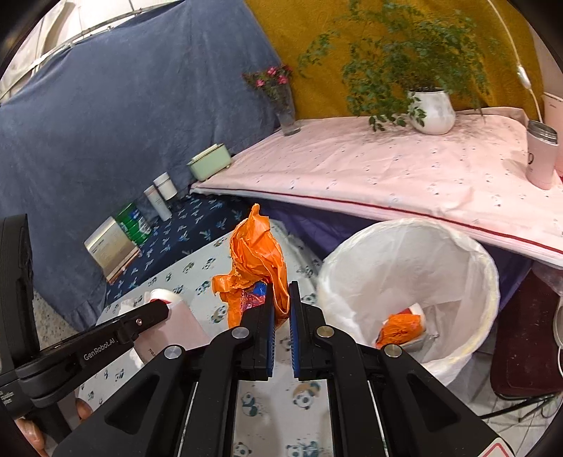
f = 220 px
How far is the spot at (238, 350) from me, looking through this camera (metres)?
0.067 metres
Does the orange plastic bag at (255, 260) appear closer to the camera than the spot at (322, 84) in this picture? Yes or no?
yes
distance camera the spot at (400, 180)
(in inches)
14.6 inches
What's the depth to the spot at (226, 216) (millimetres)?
864 millimetres
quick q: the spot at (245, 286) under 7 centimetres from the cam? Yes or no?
no
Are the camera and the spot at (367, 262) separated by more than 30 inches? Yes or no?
no
